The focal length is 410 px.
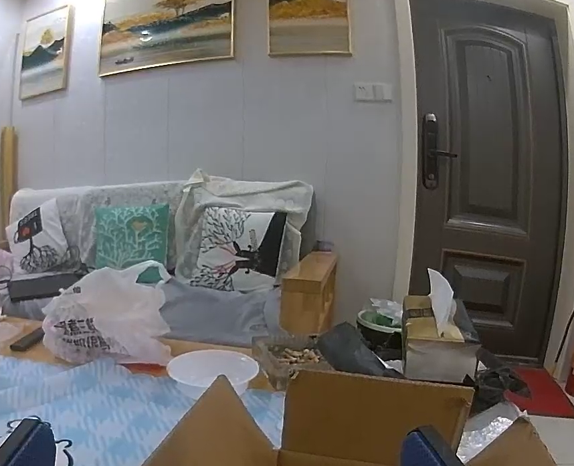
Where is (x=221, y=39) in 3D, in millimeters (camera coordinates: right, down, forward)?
(-296, -1008, 1933)

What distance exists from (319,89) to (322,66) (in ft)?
0.393

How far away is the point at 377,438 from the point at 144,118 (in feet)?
6.869

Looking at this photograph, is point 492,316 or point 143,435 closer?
point 143,435

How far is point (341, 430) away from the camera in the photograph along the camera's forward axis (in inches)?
10.27

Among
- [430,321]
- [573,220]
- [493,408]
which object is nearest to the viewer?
[493,408]

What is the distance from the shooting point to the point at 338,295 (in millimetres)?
1926

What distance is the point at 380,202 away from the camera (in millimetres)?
1883

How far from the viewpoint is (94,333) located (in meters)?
0.600

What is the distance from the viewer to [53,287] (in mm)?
1615

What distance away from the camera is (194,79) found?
1.980m

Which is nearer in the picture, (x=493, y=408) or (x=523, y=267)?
(x=493, y=408)

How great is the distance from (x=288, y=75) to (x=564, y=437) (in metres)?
2.008

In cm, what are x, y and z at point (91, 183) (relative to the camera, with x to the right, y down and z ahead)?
(-106.9, -30.9, 210.6)

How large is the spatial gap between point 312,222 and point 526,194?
47.10 inches

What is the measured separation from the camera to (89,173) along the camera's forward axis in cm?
210.7

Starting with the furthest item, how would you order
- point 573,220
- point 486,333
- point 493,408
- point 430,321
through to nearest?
point 486,333 > point 573,220 > point 430,321 > point 493,408

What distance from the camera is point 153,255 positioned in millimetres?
1815

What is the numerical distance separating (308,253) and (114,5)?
1814 mm

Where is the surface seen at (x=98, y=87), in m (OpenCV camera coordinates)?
(-1.026, -0.876, 2.075)

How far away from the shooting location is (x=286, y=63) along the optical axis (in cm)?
190.0

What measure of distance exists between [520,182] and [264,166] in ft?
4.460

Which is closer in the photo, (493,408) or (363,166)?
(493,408)
